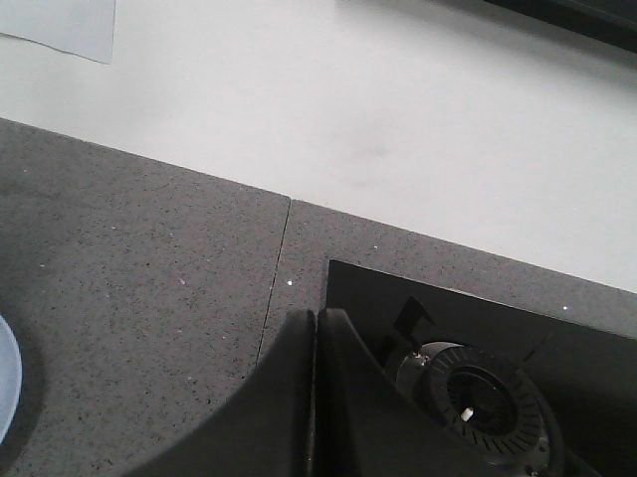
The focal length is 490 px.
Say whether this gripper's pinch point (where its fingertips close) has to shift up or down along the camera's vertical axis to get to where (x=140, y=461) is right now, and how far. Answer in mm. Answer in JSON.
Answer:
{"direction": "down", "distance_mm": 143}

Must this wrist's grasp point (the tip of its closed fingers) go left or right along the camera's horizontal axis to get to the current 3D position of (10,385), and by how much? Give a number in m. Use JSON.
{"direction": "left", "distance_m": 0.220}

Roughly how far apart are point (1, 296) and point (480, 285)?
0.509m

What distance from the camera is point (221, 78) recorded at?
0.551 meters

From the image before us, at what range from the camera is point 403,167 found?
604 mm

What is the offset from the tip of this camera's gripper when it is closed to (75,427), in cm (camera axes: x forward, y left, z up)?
(24.2, 17.9, -12.1)

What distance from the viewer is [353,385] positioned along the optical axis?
0.082 meters

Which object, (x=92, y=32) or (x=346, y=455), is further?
(x=92, y=32)

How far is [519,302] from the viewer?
60.8cm

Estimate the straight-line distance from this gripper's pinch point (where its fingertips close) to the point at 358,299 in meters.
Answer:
0.423

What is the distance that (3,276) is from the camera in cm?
44.3

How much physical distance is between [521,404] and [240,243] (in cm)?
32.5

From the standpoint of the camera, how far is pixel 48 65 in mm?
559

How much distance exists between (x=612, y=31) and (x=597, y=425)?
1.223 feet

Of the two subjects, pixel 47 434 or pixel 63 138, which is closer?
pixel 47 434

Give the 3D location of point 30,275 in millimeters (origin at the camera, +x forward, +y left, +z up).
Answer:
(451, 263, -49)

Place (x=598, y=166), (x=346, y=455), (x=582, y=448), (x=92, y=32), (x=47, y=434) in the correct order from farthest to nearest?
(x=598, y=166), (x=92, y=32), (x=582, y=448), (x=47, y=434), (x=346, y=455)

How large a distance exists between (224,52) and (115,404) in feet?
1.191

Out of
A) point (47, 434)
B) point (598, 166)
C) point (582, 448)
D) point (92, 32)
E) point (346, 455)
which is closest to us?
point (346, 455)

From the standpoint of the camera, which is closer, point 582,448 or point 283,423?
point 283,423

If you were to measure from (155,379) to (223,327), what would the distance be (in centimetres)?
7.8

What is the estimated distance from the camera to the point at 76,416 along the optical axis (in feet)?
1.211

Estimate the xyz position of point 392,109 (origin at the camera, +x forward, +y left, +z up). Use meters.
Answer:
(0.557, -0.083, 0.128)

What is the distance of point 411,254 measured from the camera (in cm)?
62.3

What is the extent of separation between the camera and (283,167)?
2.033ft

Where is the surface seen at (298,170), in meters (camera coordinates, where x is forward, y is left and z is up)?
(0.620, 0.026, 0.066)

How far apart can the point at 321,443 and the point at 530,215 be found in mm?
600
